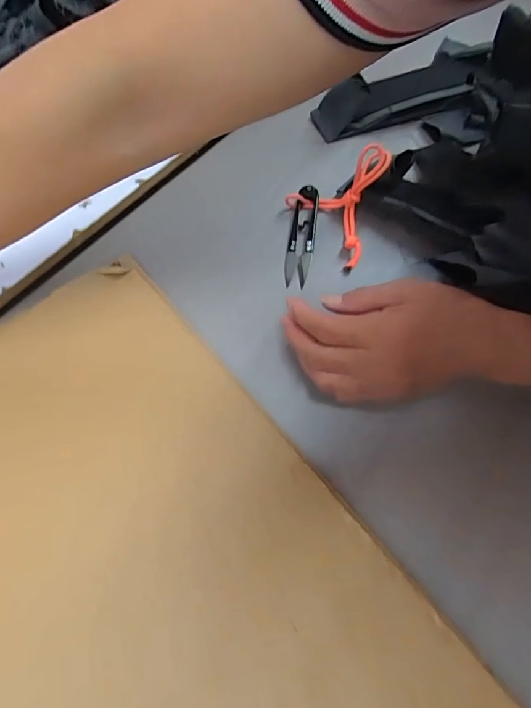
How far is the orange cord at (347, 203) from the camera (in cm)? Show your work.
Opposite edges: (303, 208), (377, 143)
Physical span ≈ 8.2 cm
Span in the image = √((377 − 303)² + (208 − 143)²) = 98 px
Focal length ≈ 420 px
Distance from the camera = focal length × physical span ÷ span in the image = 420 × 8.2 ÷ 98 = 35.1 cm
